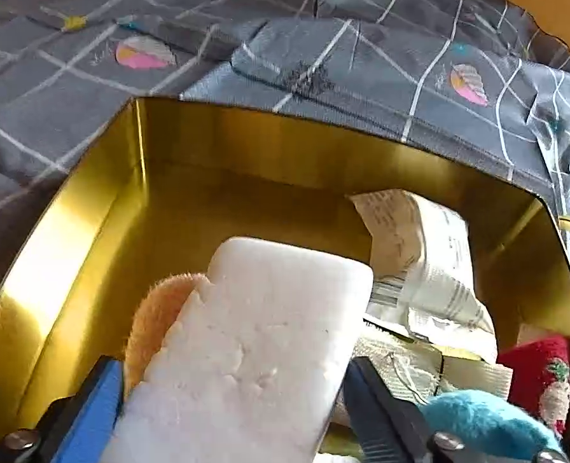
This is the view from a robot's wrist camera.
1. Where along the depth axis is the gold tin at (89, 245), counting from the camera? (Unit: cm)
It's roughly 19.5 cm from the lens.
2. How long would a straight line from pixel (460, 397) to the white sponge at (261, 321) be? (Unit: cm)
Around 7.4 cm, point to point.
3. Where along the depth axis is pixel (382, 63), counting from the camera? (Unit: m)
Maybe 0.393 m.
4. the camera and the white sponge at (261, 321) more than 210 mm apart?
no
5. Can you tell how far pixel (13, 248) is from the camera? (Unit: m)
I'd estimate 0.186 m.
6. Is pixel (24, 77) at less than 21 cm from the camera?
no
